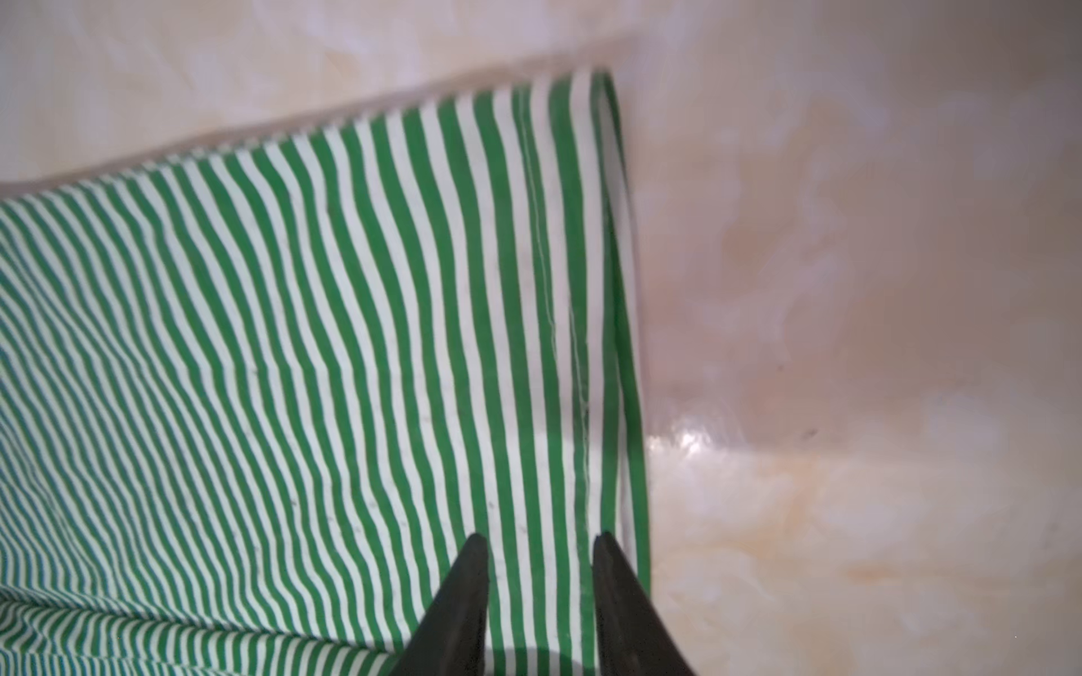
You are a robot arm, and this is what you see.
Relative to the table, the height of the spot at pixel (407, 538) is 0.000 m.
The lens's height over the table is 0.104 m.
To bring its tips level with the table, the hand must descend 0.033 m.
